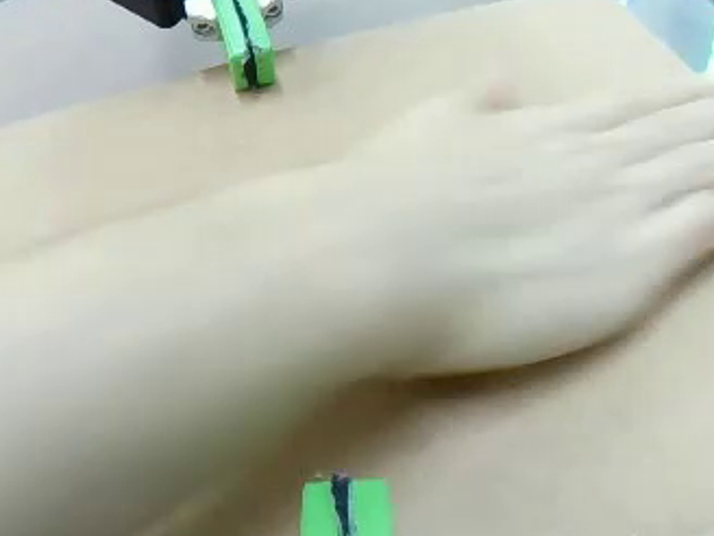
Estimate how far the point at 392,86 lies from the point at 308,378 in the physical scene. Give it in inches. Round it. Number only.
=> 6
Along the viewing direction, how far away is the point at 290,216? Give it in inches. Round it. Number only.
=> 7
What's the distance from my viewpoint to the point at 338,256? Give it in inches. Round it. Number only.
=> 7
Next: the point at 16,57 or the point at 392,86, which is closer to the camera?
=> point at 392,86
What's the as-the-crow-flies distance from the point at 16,57 to the point at 290,216? Give it in inches. Round it. Number only.
=> 21
